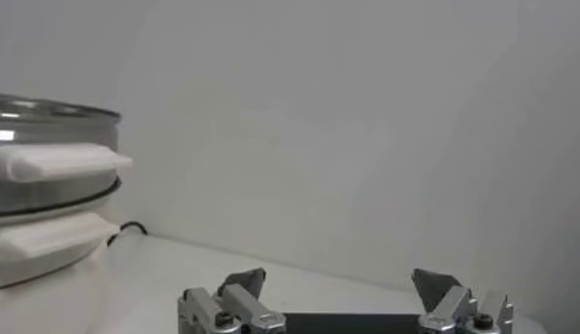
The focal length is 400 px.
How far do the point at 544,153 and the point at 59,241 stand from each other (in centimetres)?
55.7

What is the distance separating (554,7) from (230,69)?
0.461 m

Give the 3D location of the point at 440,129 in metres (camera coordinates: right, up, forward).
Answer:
(0.213, 0.053, 0.544)

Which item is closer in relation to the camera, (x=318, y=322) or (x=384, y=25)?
(x=318, y=322)

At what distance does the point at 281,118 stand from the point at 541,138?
369 mm

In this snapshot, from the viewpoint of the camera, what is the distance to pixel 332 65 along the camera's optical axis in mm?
583

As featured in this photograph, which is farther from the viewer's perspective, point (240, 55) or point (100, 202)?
point (240, 55)

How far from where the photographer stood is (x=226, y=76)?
64.9 centimetres

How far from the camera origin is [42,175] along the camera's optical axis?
27.0cm

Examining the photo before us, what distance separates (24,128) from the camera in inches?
11.37

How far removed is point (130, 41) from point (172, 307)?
18.04 inches

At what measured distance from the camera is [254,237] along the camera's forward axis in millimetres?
648

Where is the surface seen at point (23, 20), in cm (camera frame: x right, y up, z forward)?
(-47.3, 25.9, 75.5)

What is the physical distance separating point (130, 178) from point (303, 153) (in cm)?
31.5

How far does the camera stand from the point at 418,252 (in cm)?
57.1

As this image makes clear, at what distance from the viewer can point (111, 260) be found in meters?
0.581

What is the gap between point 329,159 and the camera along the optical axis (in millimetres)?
598

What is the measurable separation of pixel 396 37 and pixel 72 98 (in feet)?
1.875

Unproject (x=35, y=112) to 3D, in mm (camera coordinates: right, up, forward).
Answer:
(-296, 62, 488)

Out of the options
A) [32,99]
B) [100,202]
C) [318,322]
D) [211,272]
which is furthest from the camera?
[211,272]

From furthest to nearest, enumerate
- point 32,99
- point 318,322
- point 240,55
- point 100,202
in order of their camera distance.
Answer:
point 240,55 → point 32,99 → point 100,202 → point 318,322

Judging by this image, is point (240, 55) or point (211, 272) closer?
point (211, 272)

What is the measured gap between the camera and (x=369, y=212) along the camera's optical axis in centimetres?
58.7
